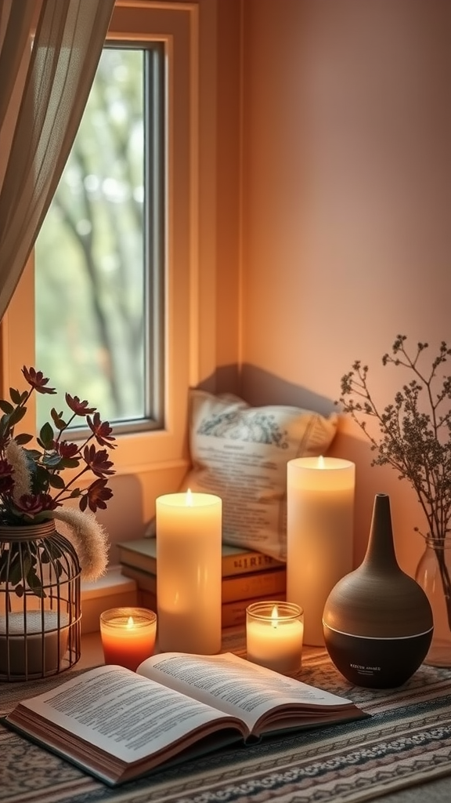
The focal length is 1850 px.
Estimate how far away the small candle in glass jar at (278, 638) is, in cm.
197.1
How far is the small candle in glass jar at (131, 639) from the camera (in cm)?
197.1
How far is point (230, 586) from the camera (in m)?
2.159
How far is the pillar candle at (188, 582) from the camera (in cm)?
203.6
